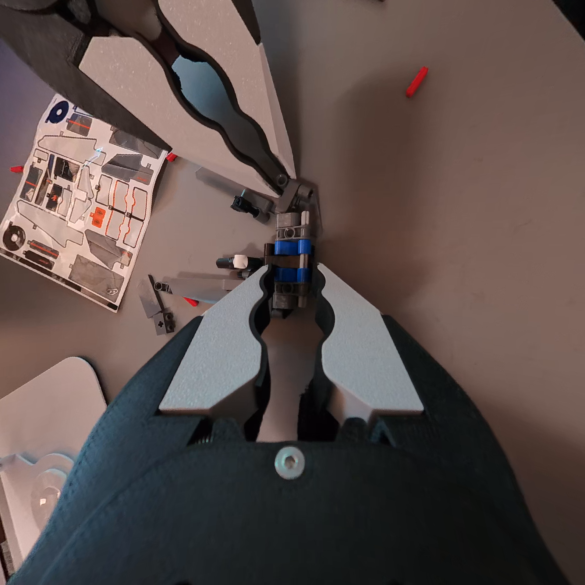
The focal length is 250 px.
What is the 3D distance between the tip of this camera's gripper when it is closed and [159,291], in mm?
118

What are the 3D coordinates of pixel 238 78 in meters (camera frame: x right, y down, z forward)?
(-0.025, -0.099, 0.113)

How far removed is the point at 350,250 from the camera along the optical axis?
156 millimetres

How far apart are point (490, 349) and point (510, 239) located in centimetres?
6.0

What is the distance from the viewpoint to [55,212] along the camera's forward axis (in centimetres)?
22.4

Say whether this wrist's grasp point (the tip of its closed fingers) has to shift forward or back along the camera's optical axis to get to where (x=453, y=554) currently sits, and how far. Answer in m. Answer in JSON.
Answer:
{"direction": "back", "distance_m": 0.113}

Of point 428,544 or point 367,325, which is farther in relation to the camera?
point 367,325

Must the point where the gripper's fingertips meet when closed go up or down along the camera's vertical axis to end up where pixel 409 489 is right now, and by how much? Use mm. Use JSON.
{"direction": "down", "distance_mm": 52}

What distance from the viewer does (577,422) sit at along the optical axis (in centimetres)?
12.2

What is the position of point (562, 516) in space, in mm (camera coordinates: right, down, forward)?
(136, 112, 123)

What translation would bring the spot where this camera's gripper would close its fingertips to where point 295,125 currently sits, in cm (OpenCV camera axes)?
(0.2, -9.8, 1.5)

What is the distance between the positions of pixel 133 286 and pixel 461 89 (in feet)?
0.861

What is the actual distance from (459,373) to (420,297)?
0.153ft

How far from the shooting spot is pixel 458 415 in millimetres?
61

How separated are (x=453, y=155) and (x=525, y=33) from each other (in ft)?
0.222

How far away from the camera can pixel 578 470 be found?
4.79 inches

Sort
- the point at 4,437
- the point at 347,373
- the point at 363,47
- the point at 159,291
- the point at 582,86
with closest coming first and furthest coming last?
the point at 347,373 < the point at 582,86 < the point at 363,47 < the point at 159,291 < the point at 4,437

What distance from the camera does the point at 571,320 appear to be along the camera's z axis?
12.3 cm

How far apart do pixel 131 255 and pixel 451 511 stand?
0.242 metres

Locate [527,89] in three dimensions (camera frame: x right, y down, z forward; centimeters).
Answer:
(12.4, -10.7, 12.9)

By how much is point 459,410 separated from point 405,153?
143 mm

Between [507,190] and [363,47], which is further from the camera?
[363,47]

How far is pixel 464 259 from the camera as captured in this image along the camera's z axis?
0.137 metres

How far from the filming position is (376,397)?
0.215 ft

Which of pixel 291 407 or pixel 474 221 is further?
pixel 291 407

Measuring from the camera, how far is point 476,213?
13.6 centimetres

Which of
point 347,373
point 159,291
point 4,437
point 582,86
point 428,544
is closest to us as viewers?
point 428,544
